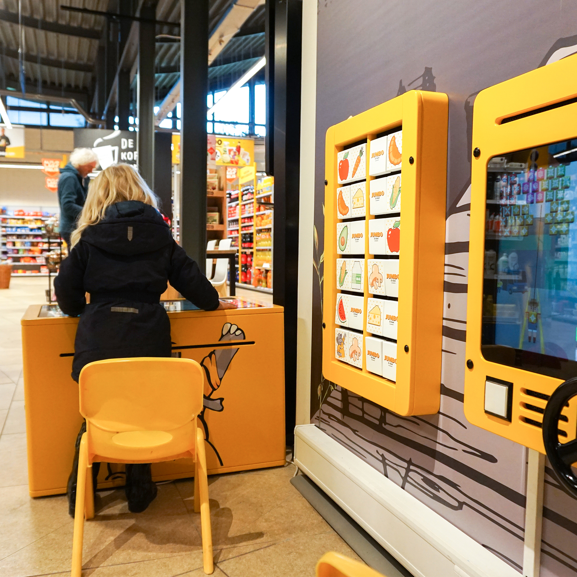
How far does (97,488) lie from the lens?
8.27 feet

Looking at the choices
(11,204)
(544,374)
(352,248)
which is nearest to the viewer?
(544,374)

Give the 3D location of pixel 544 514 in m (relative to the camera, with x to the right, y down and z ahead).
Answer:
(0.67, 0.59, 1.33)

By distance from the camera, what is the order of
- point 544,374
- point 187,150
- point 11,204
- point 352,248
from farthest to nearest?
point 11,204 → point 187,150 → point 352,248 → point 544,374

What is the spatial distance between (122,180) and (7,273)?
13.9 metres

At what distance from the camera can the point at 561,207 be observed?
1.14 meters

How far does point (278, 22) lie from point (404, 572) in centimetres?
279

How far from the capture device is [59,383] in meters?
2.41

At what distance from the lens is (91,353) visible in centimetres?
220

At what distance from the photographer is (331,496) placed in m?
2.27

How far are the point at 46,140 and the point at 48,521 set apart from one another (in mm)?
20863

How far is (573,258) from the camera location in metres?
1.11

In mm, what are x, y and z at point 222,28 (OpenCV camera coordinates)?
(-1035, -4080, 8023)

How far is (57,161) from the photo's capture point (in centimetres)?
1648

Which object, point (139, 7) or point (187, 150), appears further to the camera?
point (139, 7)

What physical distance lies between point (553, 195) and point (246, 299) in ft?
7.48

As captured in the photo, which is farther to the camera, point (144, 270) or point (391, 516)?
point (144, 270)

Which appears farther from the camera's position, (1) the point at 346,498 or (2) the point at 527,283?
(1) the point at 346,498

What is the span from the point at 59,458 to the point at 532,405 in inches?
84.7

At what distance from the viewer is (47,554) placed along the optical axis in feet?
6.47

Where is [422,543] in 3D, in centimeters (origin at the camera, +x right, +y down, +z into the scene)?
(44, 83, 166)

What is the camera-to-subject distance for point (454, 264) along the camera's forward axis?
66.0 inches

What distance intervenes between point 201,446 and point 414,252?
104 cm
